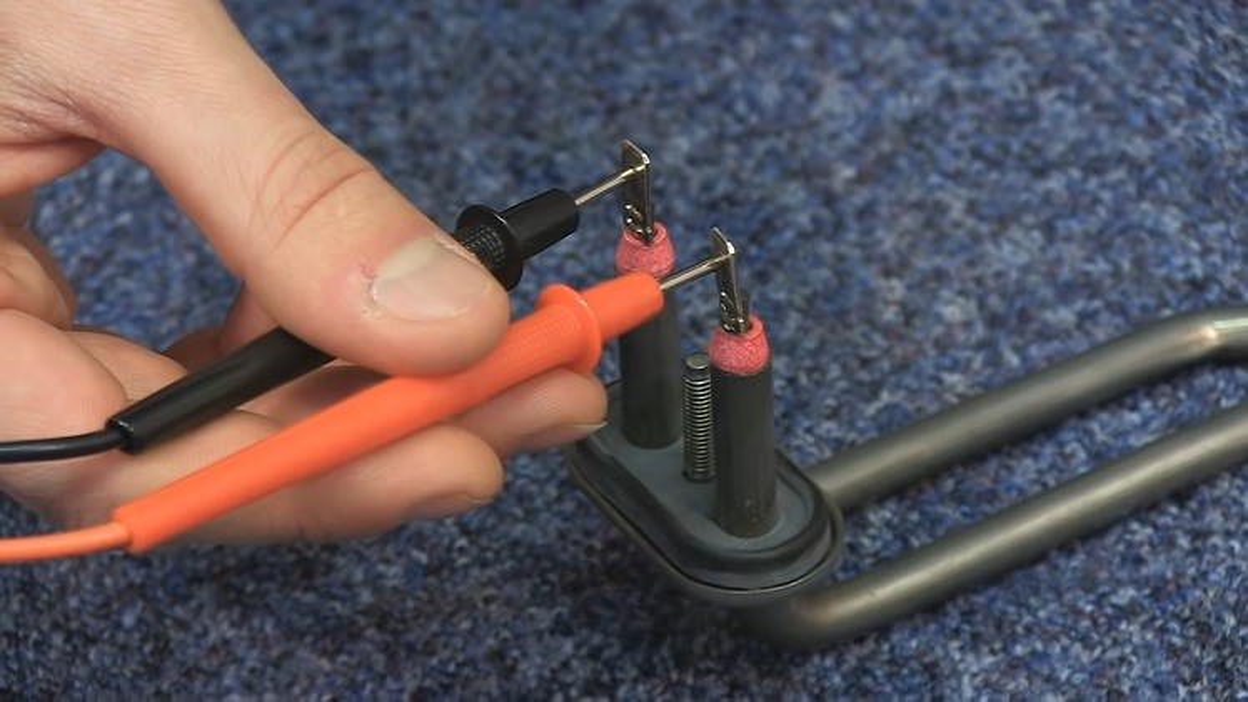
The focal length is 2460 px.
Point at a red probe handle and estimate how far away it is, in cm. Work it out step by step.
Pixel: (397, 409)
Opposite edges: (127, 529), (658, 289)
Size in pixels = √((658 - 127)² + (529 - 289)²) = 583 px
True size ≈ 9.0 cm
Distance from the camera = focal length · true size / size in pixels = 2460 · 9.0 / 583 = 38.0 cm
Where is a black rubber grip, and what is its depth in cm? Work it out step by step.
Pixel: (302, 357)
Opposite edges: (122, 434), (573, 204)
Size in pixels = √((573 - 122)² + (434 - 204)²) = 506 px
True size ≈ 8.0 cm
Distance from the camera = focal length · true size / size in pixels = 2460 · 8.0 / 506 = 38.9 cm
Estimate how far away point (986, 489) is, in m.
0.49
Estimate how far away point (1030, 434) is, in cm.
49.7
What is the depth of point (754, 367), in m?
0.41
